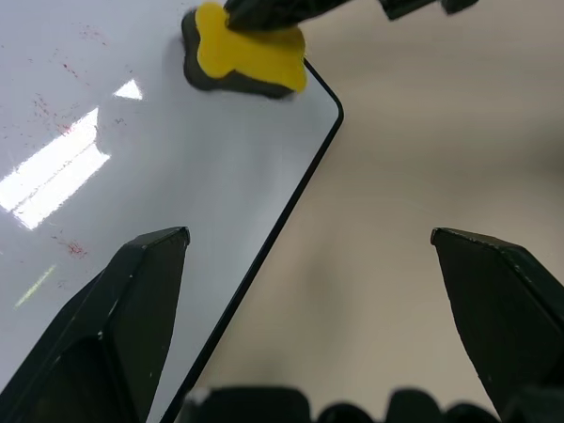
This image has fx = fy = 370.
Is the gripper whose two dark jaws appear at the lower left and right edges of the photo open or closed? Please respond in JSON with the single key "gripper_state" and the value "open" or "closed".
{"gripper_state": "open"}
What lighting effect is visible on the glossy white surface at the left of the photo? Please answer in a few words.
Bright, glaring light reflections.
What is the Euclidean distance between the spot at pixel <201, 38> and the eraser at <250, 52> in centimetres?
2.5 cm.
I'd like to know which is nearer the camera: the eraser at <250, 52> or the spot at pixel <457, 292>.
The spot at pixel <457, 292>.
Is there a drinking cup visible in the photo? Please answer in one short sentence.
No, there is no drinking cup visible in the photo.
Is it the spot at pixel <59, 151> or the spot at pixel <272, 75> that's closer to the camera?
The spot at pixel <59, 151>.
